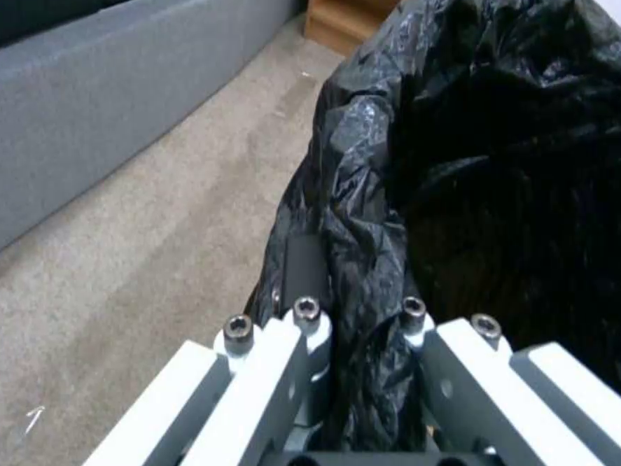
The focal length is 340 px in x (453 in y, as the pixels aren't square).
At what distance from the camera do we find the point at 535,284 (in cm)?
22.4

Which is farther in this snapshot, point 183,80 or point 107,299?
point 183,80

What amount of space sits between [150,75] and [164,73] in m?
0.033

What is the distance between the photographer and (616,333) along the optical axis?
19.9 centimetres

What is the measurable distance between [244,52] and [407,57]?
2.536 ft

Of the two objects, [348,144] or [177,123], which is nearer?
[348,144]

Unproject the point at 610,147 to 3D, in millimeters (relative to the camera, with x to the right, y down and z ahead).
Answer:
(159, -34, 181)

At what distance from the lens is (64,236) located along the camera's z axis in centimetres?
48.1

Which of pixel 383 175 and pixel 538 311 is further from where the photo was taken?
pixel 538 311

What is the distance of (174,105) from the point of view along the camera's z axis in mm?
655

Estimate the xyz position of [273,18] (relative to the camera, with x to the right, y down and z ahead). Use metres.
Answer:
(-0.104, -0.453, 0.949)

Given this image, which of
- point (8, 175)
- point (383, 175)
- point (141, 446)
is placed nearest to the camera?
point (141, 446)

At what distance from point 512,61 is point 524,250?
0.320 ft

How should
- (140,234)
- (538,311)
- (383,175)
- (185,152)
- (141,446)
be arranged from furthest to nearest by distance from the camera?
(185,152), (140,234), (538,311), (383,175), (141,446)

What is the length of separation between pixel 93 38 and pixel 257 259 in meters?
0.328

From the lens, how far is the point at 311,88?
90.9cm

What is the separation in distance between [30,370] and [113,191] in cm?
24.1

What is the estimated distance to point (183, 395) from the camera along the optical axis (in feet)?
0.232

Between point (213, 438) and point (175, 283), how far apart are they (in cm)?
45.7

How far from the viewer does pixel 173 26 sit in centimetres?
58.6

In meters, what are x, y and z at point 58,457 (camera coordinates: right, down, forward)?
(-0.256, 0.171, 0.340)

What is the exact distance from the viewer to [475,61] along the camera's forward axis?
169 mm

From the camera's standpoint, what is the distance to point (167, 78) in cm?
61.4
